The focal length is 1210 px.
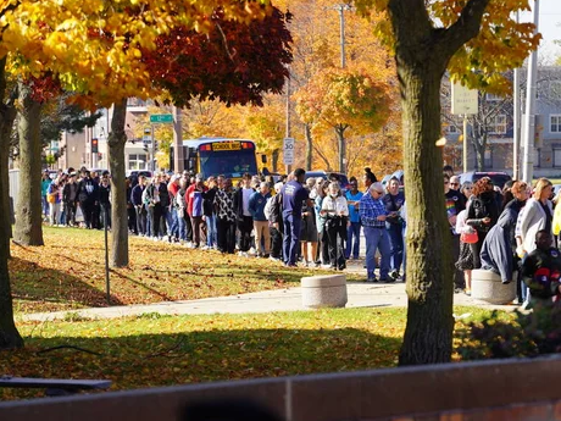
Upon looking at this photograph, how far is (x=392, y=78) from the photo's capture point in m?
53.7

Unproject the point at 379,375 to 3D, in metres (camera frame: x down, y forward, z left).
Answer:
(0.77, 5.69, -0.47)

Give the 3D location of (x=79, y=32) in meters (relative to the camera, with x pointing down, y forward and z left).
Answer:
(-1.65, 11.23, 1.86)

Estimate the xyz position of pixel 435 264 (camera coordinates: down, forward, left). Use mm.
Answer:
(396, 8914, -1148)

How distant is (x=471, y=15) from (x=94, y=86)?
4297 mm

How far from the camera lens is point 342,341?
12.1 metres

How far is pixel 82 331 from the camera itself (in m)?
13.8

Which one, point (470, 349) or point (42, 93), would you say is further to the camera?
point (42, 93)

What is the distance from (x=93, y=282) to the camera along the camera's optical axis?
2001cm

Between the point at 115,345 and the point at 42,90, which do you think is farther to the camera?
the point at 42,90

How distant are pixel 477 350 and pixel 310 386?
5.15ft

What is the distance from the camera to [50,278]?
19939 millimetres

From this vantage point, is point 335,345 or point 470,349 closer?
point 470,349

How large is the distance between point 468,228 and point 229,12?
5.79 m

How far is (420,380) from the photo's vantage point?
226 inches

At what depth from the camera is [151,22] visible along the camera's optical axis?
13.3 meters

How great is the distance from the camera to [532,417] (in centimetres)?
597

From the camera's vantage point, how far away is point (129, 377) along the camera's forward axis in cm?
996

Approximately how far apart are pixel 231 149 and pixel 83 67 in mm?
34603

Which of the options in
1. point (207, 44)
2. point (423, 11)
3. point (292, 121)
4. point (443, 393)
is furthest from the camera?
point (292, 121)

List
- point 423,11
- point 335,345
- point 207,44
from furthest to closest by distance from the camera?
point 207,44 > point 335,345 > point 423,11

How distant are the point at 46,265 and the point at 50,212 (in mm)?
24108

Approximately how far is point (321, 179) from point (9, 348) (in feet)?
47.8
